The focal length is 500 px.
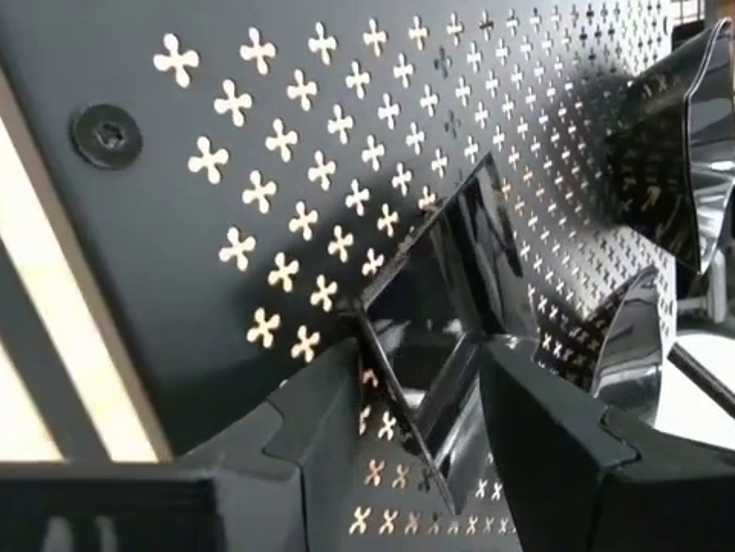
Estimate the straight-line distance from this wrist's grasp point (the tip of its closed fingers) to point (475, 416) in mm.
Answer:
22

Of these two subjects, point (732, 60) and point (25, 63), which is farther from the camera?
point (732, 60)

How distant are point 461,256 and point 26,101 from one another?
0.297ft

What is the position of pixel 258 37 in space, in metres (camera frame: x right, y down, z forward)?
(-0.020, -0.043, 0.090)

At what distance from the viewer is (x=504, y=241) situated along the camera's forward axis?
141 mm

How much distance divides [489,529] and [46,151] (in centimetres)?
16.4

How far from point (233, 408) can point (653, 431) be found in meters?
0.069

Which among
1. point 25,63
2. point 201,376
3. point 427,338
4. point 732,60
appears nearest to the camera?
point 25,63

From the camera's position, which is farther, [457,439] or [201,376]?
[457,439]

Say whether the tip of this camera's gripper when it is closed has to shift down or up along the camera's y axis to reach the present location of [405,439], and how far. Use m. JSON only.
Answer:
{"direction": "down", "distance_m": 0.022}

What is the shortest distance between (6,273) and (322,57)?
0.166 m

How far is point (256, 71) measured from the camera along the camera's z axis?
0.090m

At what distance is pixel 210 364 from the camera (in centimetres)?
8.8

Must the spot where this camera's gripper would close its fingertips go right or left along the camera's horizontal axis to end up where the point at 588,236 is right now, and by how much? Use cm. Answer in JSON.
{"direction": "right", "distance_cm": 8.1}

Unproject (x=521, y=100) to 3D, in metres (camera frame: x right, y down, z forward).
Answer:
(0.050, -0.057, 0.158)

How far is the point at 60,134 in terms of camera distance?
69 mm

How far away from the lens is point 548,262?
0.183 meters

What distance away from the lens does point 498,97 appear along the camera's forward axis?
0.486 feet

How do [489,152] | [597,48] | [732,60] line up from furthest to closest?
[732,60], [597,48], [489,152]

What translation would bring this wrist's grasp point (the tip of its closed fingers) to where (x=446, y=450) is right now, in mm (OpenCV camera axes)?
(4, 19, 2)

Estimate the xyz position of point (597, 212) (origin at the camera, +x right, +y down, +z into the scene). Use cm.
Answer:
(10.2, -2.8, 21.5)

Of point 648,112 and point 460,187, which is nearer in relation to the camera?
point 460,187

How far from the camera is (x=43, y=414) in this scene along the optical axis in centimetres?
20.5

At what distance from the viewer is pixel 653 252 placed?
0.920ft

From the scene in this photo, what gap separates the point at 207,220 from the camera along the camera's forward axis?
8.6 centimetres

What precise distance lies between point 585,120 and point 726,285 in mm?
1834
